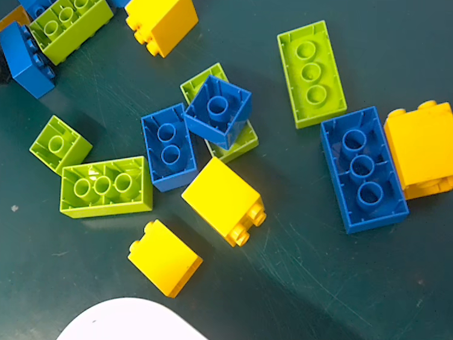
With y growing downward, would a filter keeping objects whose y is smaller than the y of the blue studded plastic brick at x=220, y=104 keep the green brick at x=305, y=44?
yes
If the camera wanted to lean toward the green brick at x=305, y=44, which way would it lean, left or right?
right
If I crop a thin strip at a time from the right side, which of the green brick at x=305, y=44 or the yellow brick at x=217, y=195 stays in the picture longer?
the yellow brick
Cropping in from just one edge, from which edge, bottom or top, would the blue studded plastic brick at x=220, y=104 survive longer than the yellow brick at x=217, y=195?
bottom
